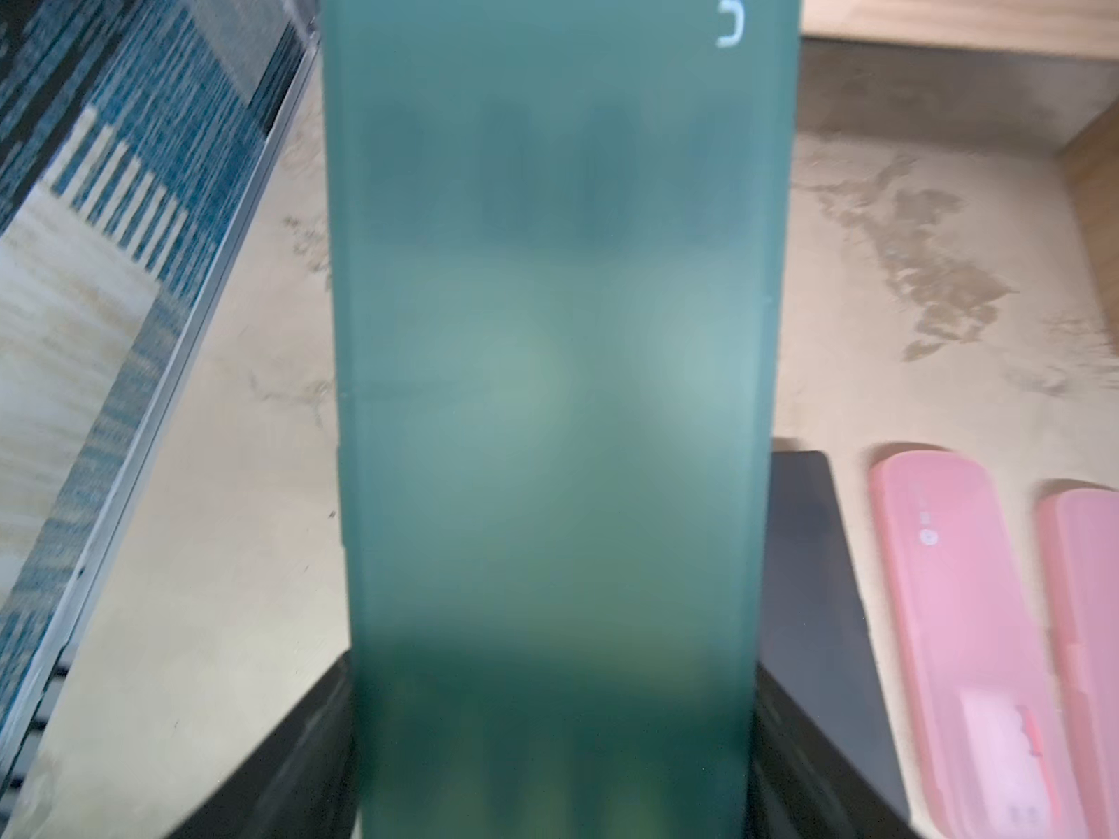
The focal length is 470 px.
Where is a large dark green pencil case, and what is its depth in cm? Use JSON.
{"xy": [556, 364], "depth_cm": 7.2}
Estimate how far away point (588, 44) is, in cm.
6.7
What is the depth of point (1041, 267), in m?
0.386
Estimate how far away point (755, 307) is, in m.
0.070
